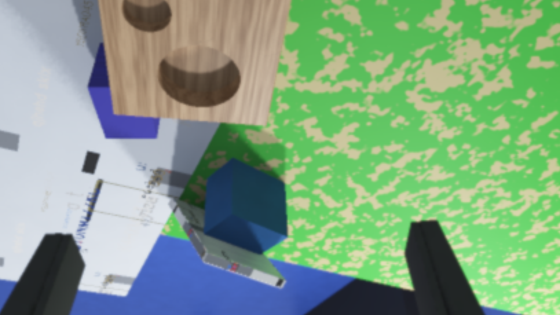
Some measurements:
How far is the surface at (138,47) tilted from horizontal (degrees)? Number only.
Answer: 0
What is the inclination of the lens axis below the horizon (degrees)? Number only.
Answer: 39
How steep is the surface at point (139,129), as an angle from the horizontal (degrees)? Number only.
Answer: 0
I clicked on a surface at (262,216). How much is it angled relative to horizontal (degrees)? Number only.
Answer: 90
